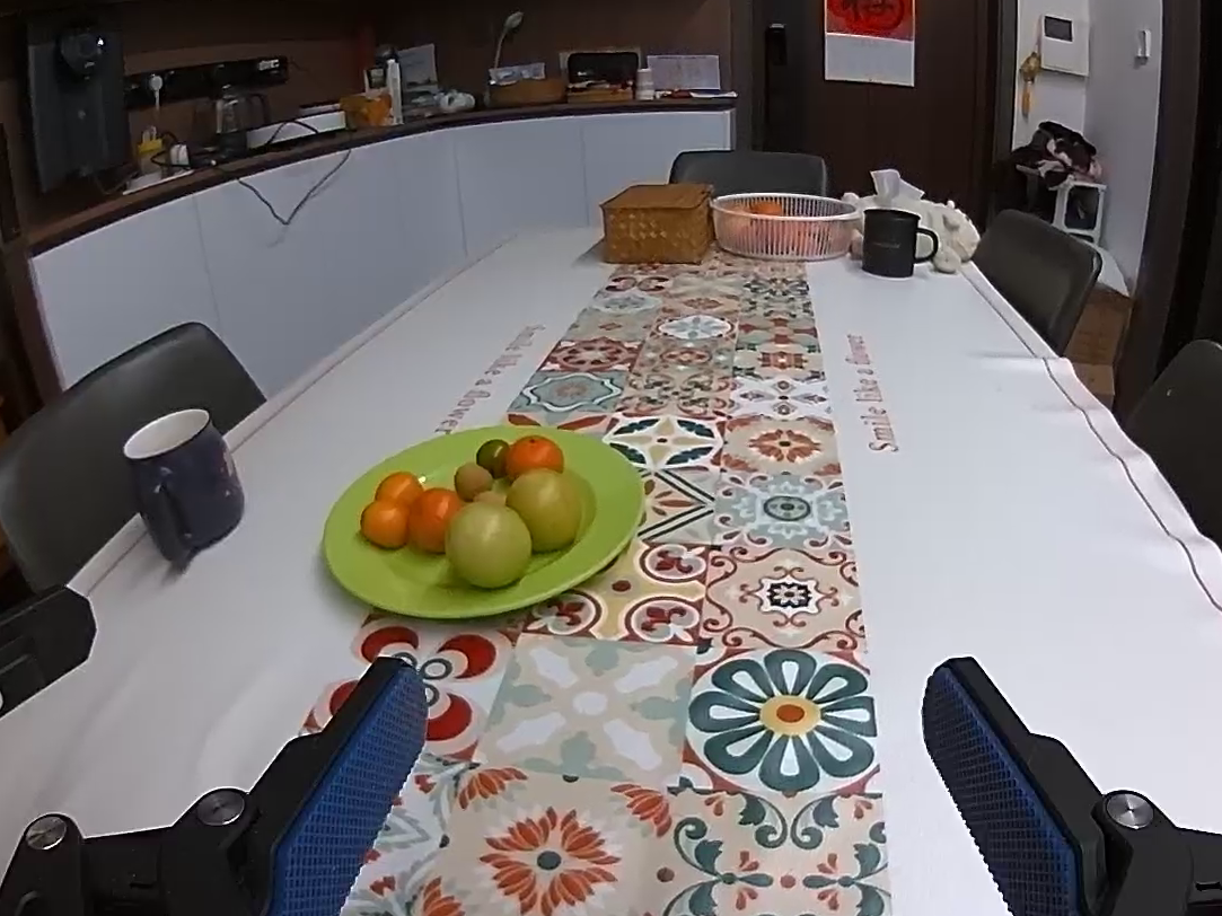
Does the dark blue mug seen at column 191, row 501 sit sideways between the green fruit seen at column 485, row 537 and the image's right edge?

No.

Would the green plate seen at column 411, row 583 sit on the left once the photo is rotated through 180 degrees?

No.

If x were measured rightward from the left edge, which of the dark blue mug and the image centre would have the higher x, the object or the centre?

The centre.

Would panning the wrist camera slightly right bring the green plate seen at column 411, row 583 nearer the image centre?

No.

